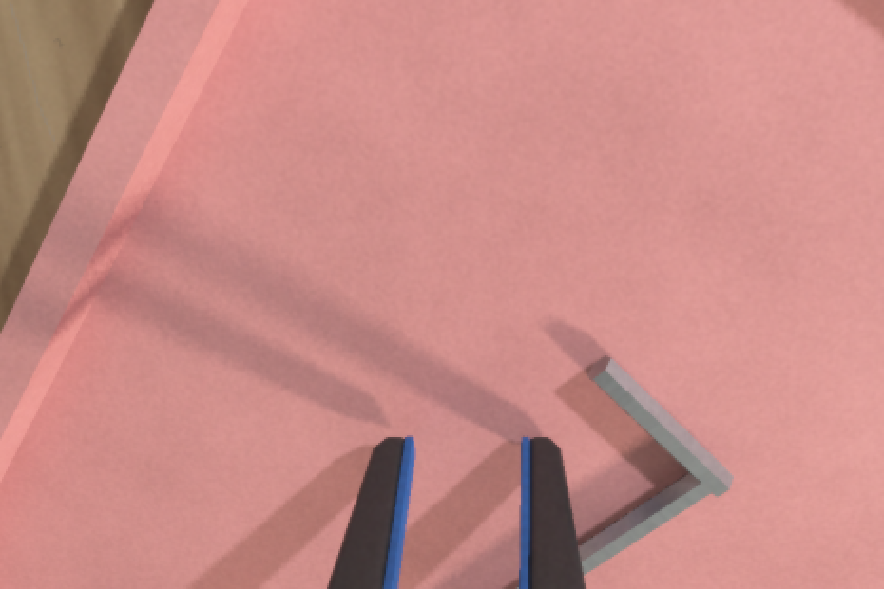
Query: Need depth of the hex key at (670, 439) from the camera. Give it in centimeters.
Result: 11.4
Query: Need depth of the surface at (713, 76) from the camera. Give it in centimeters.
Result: 9.7
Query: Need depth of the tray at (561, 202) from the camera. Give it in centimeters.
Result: 10.5
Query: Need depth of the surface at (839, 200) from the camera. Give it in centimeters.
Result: 10.2
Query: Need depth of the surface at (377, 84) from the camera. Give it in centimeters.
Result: 10.1
